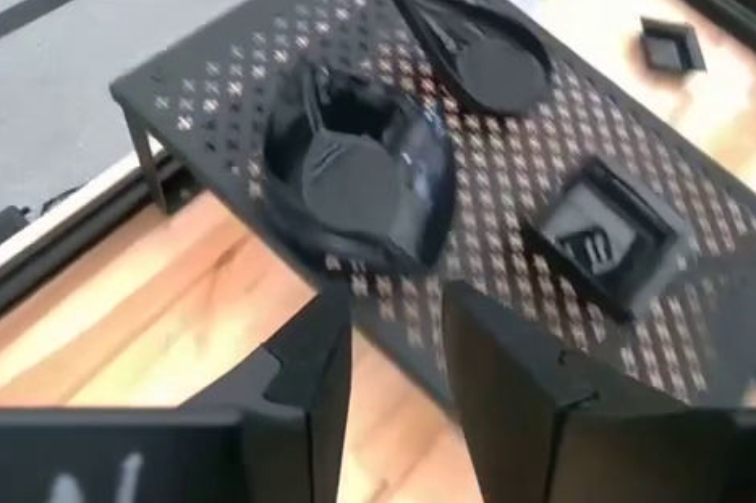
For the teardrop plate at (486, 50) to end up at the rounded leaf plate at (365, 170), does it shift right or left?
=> left
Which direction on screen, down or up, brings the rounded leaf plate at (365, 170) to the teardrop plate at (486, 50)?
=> up
